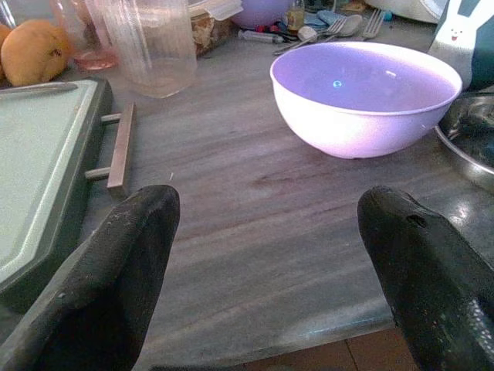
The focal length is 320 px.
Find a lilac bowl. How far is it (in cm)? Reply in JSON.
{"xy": [356, 100], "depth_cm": 28.2}
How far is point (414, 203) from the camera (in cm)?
8.3
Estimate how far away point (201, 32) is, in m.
0.415
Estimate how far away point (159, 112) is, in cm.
32.6
